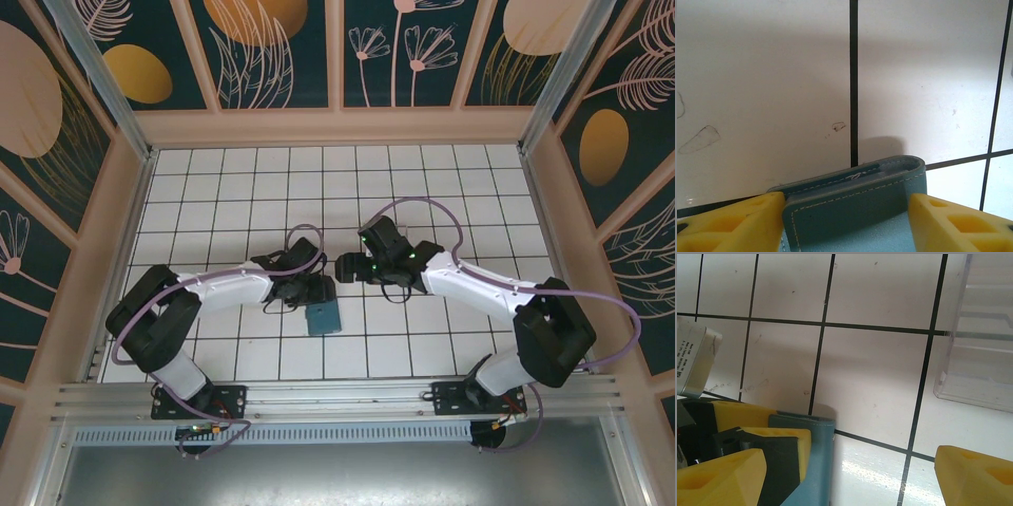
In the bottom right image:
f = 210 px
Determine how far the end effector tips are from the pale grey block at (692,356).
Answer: 4.2 inches
